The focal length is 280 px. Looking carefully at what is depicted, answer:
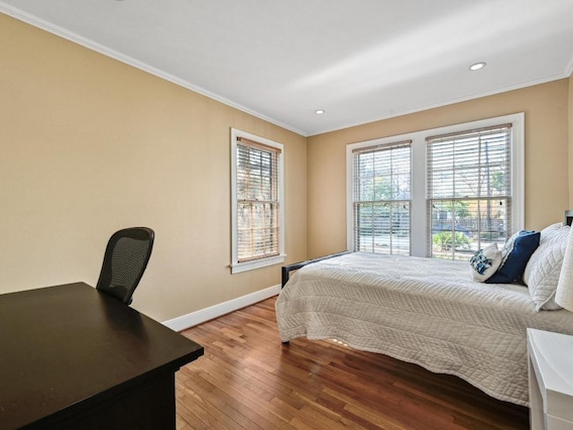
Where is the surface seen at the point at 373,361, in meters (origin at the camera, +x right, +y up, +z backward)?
(0.71, -1.20, -2.26)

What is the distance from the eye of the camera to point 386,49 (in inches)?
92.2

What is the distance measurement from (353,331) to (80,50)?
3.10 metres

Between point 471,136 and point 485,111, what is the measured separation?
0.96ft

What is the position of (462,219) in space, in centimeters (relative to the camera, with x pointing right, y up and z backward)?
(211, -6, -333)

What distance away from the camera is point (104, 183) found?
2.30 m

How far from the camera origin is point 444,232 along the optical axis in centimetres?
346

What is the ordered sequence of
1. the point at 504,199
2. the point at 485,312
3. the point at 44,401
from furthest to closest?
the point at 504,199, the point at 485,312, the point at 44,401

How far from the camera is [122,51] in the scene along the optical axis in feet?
7.70

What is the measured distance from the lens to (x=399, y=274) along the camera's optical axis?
2.27 metres

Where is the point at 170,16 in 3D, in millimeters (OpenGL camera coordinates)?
(-810, 1386, -1917)

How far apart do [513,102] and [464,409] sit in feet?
10.1

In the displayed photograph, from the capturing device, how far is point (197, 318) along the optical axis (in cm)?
299

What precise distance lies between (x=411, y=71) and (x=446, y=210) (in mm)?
1725

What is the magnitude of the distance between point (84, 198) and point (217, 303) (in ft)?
5.78

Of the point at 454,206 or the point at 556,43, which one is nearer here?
the point at 556,43

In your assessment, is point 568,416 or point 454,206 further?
point 454,206

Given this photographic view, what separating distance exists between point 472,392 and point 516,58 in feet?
9.13

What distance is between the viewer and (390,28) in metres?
2.07

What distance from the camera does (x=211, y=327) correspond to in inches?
115

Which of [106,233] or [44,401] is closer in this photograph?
[44,401]

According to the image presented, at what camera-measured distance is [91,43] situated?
220 cm

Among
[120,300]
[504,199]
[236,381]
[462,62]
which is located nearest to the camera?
[120,300]
